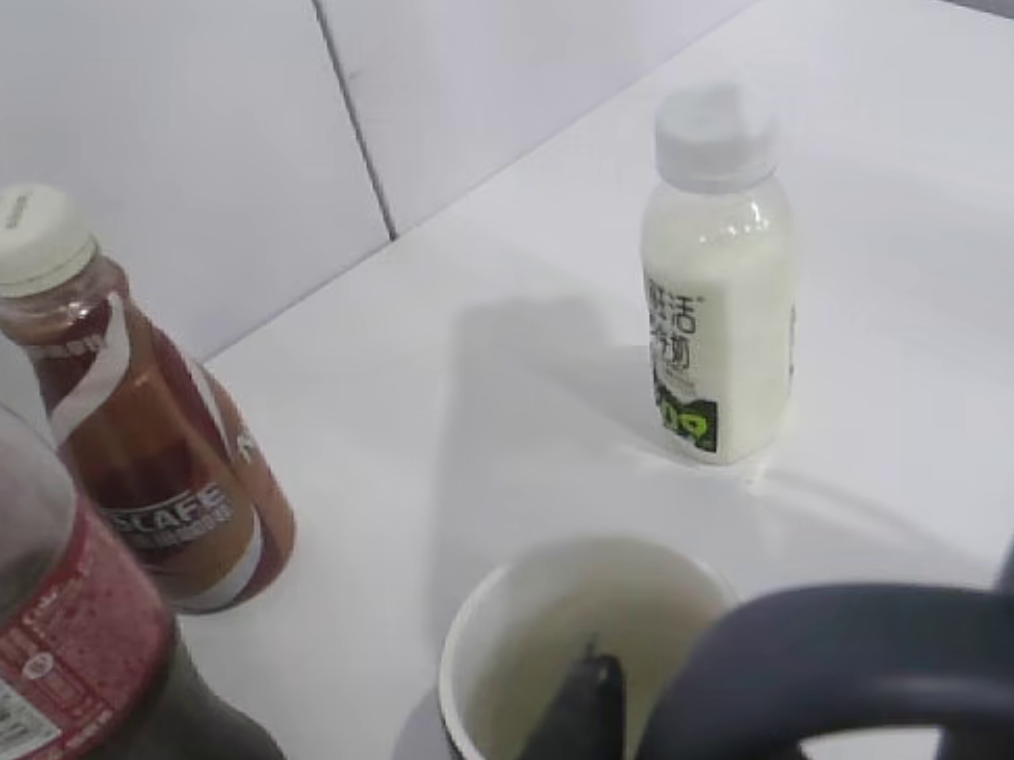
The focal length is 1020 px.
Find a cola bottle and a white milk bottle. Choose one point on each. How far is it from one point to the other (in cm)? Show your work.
Cola bottle: at (92, 748), depth ≈ 22.6 cm
White milk bottle: at (717, 309), depth ≈ 35.0 cm
Difference in the image plane ≈ 18.6 cm
Depth difference = 35.0 - 22.6 = 12.4 cm
Straight-line distance = √(difference in the image plane² + depth difference²) = √(18.6² + 12.4²) = 22.4 cm
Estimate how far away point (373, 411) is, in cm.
44.8
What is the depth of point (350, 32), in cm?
46.1
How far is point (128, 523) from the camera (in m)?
0.340
